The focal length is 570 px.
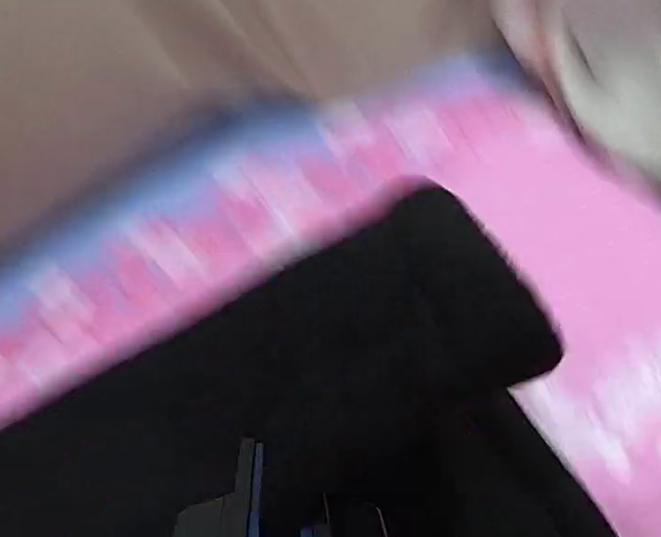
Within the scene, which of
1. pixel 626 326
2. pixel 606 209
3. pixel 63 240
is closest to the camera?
pixel 626 326

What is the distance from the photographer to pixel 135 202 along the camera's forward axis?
0.540m

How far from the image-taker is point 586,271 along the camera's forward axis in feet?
0.840

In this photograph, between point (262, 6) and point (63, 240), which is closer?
point (262, 6)

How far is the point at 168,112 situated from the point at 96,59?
95mm

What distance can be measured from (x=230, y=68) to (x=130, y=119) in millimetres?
97

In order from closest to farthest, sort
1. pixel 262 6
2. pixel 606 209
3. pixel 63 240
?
1. pixel 606 209
2. pixel 262 6
3. pixel 63 240

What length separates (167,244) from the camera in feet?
1.473

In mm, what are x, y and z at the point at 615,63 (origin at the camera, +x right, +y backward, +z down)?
(174, -305, -126)

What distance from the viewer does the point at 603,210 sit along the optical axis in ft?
0.935

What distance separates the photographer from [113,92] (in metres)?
0.434

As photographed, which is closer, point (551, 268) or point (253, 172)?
point (551, 268)

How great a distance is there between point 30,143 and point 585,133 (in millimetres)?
425

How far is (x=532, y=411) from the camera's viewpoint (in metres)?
0.206

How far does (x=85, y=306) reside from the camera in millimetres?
430

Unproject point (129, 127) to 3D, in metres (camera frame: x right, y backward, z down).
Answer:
(-0.173, -0.472, -0.126)

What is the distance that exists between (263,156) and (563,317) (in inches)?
12.93

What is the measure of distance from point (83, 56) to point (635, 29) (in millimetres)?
378

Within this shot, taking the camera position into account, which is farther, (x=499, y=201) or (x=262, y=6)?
(x=262, y=6)

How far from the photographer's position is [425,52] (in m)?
0.464

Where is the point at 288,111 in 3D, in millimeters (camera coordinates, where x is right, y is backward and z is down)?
(-37, -510, -143)

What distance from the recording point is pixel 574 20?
12.66 inches

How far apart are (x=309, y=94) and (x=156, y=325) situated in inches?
9.56
